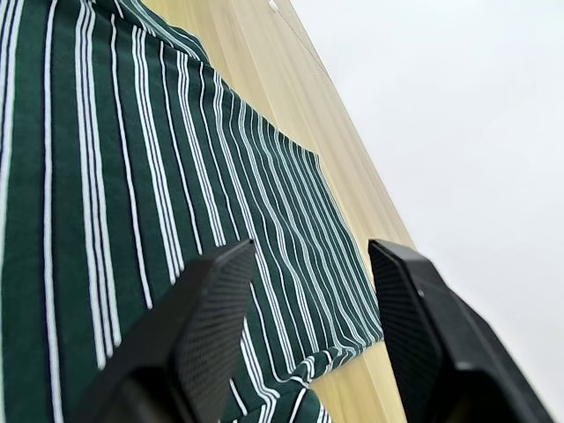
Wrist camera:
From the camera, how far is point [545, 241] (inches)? Approx. 20.7 in.
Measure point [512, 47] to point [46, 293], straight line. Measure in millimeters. Approx. 871 mm.
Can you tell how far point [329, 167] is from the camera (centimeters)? Approx. 47.6 cm.
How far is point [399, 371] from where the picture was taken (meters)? Approx. 0.072 m.
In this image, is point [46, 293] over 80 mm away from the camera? Yes.
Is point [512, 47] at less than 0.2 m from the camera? No.
